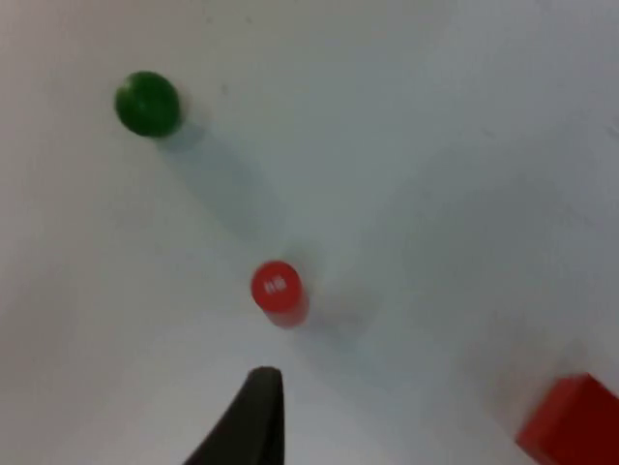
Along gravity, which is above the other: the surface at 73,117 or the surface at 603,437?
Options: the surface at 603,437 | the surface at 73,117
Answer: the surface at 603,437
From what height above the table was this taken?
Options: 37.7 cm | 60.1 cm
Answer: 37.7 cm
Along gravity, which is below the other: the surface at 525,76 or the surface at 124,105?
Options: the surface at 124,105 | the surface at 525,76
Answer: the surface at 525,76
